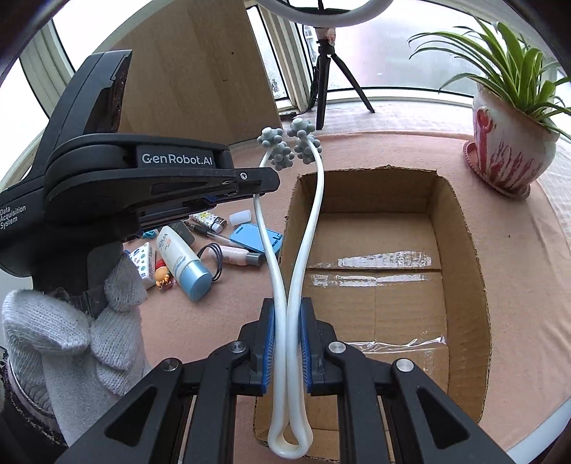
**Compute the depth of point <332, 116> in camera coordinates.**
42.2 cm

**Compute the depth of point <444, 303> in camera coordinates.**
17.6 cm

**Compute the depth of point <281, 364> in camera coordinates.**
9.1 cm

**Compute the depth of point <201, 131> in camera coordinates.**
43.2 cm

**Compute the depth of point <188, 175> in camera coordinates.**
7.9 cm

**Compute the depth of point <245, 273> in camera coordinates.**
26.2 cm

